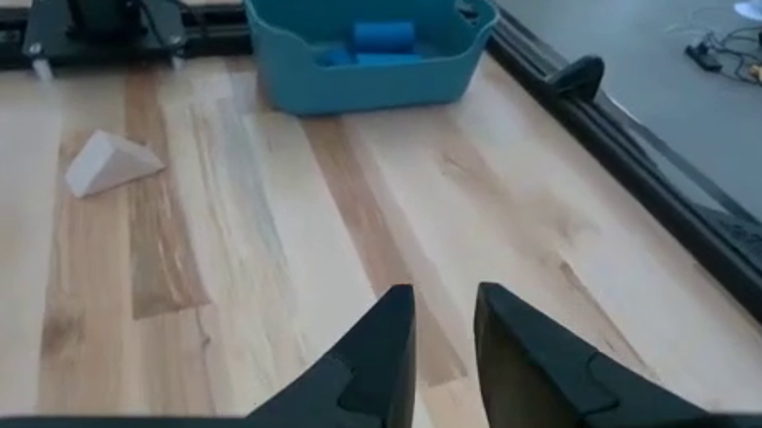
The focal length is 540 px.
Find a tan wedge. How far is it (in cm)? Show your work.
Position in the image: (108, 164)
Opposite edges: (99, 130), (119, 184)
Size in pixels = sqrt((119 - 99)**2 + (184 - 130)**2) = 58 px
Real size ~ 3.8 cm
Depth = focal length * real size / size in pixels = 540 * 3.8 / 58 = 35.4 cm
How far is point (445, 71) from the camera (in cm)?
45.3
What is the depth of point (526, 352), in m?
0.074
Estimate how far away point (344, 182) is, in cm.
39.1
